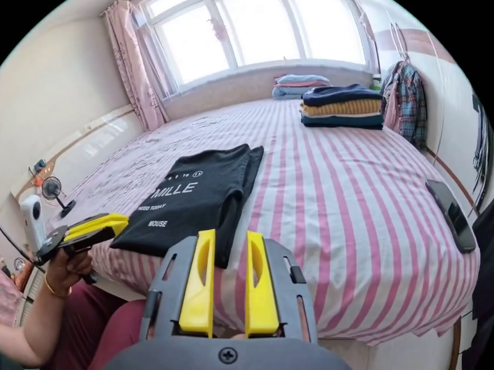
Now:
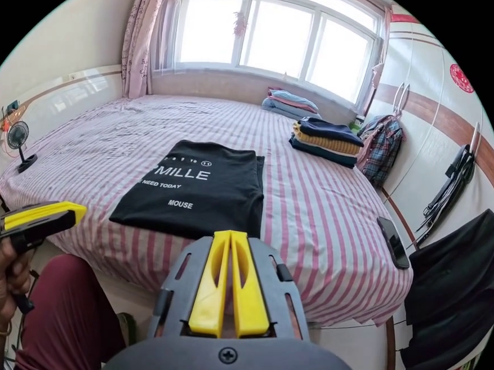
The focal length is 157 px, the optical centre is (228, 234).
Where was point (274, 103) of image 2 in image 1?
[283, 90]
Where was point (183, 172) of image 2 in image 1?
[173, 190]
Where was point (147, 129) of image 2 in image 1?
[160, 156]
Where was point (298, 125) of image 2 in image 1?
[302, 100]
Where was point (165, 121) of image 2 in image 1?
[177, 143]
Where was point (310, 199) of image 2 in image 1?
[321, 179]
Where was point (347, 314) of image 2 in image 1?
[394, 334]
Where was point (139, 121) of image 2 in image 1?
[155, 150]
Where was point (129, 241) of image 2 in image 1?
[128, 263]
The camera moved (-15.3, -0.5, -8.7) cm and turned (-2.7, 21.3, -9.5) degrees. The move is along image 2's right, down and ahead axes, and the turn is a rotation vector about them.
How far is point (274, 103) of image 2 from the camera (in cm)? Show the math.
In image 1: (283, 90)
Lens distortion: too large to triangulate
Depth ~ 134.2 cm
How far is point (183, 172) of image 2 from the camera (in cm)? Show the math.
In image 1: (173, 190)
Lens distortion: small
With the camera's turn undone = (173, 190) rotated by (2.7, -21.3, 9.5) degrees = (104, 154)
Parallax in x = 104 - 183 = -79 px
Pixels from centre = 104 - 228 = -124 px
Depth = (focal length * move right - pixels from centre * move ahead) / parallax = (157 * (-15.3) - (-124) * (-8.7)) / (-79) = (-2402.1 - 1078.8) / (-79) = -3480.9 / (-79) = 44.1 cm
